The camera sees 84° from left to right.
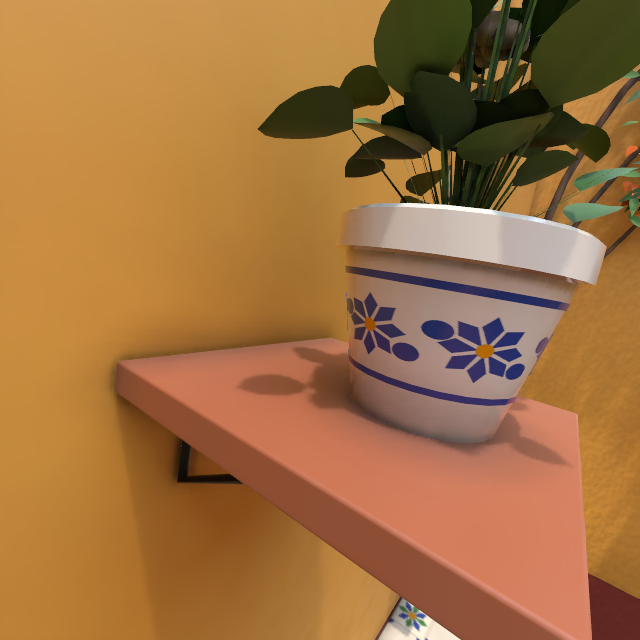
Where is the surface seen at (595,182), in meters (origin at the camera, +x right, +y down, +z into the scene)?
(0.179, -0.089, 0.229)

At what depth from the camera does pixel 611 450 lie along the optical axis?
4.444ft

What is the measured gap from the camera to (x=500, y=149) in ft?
0.583

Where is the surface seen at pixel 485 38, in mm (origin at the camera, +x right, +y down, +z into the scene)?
(100, -171, 214)

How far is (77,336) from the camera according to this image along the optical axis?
21.4cm

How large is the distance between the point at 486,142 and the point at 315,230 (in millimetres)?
220

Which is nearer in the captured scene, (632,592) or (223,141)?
(223,141)

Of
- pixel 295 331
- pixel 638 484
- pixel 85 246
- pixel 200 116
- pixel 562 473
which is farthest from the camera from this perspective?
pixel 638 484

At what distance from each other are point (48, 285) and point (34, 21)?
0.418ft

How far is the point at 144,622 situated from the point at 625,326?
1667mm

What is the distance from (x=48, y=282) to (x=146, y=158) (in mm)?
95

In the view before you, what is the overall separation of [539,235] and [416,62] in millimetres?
98

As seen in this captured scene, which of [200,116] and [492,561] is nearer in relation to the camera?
[492,561]

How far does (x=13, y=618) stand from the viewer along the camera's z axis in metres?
0.221

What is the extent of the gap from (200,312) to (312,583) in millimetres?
529

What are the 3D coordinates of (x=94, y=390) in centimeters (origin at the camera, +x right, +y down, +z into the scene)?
(-14.7, 4.6, 22.9)

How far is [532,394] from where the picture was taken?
1503 millimetres

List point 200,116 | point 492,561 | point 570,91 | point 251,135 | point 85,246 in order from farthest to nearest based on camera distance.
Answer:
point 251,135 > point 200,116 > point 85,246 > point 570,91 > point 492,561

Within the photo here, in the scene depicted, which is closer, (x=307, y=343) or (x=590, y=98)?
(x=307, y=343)

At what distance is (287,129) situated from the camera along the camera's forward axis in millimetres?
178

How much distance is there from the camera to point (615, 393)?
134.4cm

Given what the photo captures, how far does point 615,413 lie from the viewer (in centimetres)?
134.5

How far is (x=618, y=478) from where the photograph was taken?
1.344m
